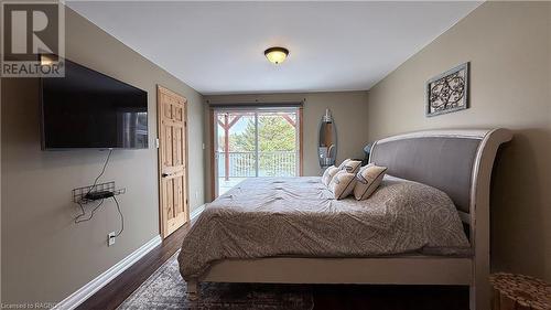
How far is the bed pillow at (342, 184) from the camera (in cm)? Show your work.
Edge pixels: (342, 170), (342, 199)
True span: about 26.3 cm
Span in the image = 199 - 170 = 29 px
Focal length: about 250 px
Depth = focal length * true span / span in the image = 250 * 26.3 / 29 = 226.7 cm
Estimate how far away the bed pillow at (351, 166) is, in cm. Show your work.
Edge pixels: (339, 165), (360, 168)
True span: about 22.3 cm
Span in the image = sqrt((360 - 339)^2 + (168 - 165)^2) = 21 px
Depth = focal length * true span / span in the image = 250 * 22.3 / 21 = 265.5 cm
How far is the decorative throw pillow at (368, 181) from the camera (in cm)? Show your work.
Edge pixels: (375, 164), (358, 200)
True span: about 34.9 cm
Span in the image = sqrt((375 - 358)^2 + (200 - 164)^2) = 40 px
Depth = focal length * true span / span in the image = 250 * 34.9 / 40 = 218.1 cm
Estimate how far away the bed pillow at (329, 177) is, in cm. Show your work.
Edge pixels: (336, 166), (323, 184)
True span: about 27.2 cm
Span in the image = sqrt((336 - 323)^2 + (184 - 166)^2) = 22 px
Depth = focal length * true span / span in the image = 250 * 27.2 / 22 = 309.1 cm
